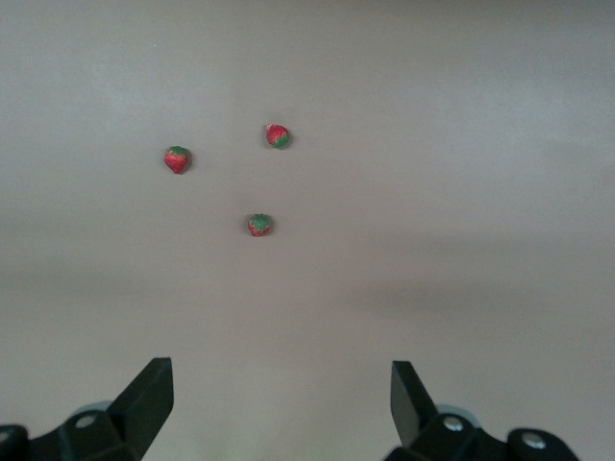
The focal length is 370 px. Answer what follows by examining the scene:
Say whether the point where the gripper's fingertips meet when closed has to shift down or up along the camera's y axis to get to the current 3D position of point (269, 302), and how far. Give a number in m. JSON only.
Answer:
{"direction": "down", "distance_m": 0.053}

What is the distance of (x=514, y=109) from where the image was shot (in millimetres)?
544

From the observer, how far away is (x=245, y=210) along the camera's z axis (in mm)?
563

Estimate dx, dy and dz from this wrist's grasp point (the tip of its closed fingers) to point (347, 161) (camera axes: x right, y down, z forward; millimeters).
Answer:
(66, -164, 389)

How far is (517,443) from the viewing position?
0.095m

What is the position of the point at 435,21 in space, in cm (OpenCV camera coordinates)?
(17.5, -29.3, 51.3)

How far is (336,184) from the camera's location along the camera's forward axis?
0.559 meters

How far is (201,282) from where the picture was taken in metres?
0.585

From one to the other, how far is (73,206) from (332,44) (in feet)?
1.464

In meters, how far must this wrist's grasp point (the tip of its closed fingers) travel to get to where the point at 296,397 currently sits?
0.523

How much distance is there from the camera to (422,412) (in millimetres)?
114

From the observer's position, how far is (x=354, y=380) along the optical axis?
634 mm

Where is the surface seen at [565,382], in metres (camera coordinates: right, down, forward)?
(0.451, 0.267, 0.650)

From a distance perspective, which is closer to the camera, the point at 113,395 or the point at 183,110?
the point at 183,110

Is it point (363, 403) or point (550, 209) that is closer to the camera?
point (550, 209)

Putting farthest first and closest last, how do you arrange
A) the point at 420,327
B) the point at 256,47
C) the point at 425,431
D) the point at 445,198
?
the point at 420,327 > the point at 445,198 > the point at 256,47 > the point at 425,431

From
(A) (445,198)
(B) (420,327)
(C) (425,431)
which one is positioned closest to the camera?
(C) (425,431)

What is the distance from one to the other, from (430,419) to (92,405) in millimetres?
698

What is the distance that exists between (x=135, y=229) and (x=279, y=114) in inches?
10.91

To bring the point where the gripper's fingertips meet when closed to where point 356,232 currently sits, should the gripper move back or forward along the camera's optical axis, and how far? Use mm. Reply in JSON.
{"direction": "forward", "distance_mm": 413}

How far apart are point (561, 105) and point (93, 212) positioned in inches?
28.14

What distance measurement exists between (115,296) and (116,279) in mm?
29

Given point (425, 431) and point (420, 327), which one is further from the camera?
point (420, 327)

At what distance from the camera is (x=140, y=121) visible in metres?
0.528

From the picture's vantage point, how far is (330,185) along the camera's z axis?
0.559m

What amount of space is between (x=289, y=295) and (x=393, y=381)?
1.498 feet

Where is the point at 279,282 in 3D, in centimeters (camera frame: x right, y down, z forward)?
(-4.9, 8.1, 59.0)
